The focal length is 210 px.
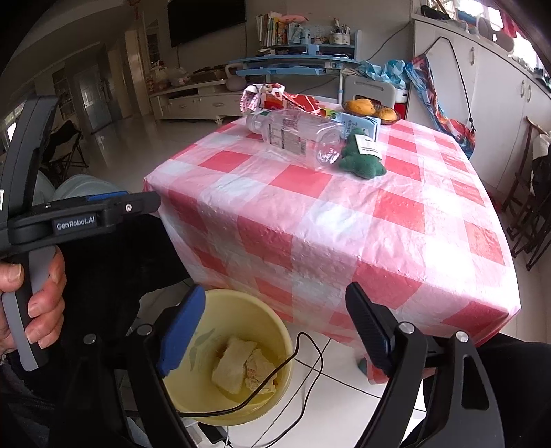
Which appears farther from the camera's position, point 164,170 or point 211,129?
point 211,129

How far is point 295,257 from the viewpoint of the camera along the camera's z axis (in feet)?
0.61

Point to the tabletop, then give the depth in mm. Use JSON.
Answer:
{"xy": [344, 227], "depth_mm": 176}

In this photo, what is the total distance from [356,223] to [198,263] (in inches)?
10.64

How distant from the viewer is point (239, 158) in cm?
27.8

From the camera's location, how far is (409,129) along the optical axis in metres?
0.38

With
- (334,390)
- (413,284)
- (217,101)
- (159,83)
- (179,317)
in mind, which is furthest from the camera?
(159,83)

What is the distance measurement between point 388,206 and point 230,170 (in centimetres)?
18.7

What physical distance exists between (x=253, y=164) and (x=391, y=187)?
173 millimetres

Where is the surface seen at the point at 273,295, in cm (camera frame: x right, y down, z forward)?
(-0.4, 8.9, 28.5)

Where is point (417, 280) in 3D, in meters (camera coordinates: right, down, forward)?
(0.111, 0.038, 0.136)

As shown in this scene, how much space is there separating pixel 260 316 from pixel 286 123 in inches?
11.27

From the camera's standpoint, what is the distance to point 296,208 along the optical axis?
0.20 metres

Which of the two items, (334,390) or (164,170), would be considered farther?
(334,390)

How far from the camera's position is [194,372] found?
350 millimetres

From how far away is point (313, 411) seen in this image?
35.3 cm

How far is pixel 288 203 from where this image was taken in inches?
7.96

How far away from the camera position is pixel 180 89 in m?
1.63
